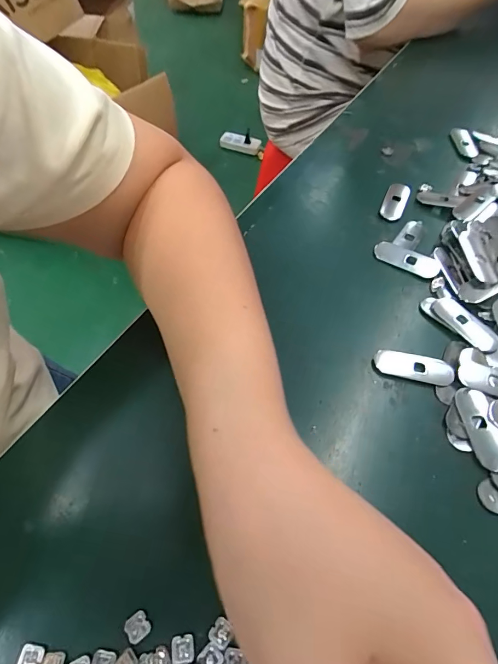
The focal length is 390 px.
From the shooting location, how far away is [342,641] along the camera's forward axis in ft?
0.312

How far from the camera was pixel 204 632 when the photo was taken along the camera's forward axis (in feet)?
0.591

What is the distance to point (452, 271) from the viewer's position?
0.994ft

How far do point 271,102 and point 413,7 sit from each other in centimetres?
32.5

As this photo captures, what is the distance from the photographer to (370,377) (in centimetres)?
26.0

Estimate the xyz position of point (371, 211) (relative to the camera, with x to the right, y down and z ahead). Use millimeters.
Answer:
(109, -107, 343)

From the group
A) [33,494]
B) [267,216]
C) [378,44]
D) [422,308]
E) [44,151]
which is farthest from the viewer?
[378,44]

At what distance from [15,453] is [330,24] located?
2.439 ft

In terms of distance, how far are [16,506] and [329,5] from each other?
0.763 meters

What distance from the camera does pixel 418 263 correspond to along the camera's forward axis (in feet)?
1.004

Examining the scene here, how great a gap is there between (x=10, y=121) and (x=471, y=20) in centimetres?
65.1

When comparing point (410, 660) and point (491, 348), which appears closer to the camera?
point (410, 660)

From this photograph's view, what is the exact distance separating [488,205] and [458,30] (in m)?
0.398

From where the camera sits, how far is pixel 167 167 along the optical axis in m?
0.250

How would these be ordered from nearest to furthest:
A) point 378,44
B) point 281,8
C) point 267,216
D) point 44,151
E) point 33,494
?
1. point 44,151
2. point 33,494
3. point 267,216
4. point 378,44
5. point 281,8

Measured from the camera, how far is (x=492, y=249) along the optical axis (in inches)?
12.03

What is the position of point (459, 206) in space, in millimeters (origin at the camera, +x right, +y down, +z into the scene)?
(184, -110, 339)

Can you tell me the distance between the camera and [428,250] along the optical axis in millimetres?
313

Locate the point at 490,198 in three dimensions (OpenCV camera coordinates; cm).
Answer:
(20.7, -11.4, 33.2)

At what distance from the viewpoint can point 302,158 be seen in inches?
15.21

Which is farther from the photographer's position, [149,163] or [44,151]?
[149,163]
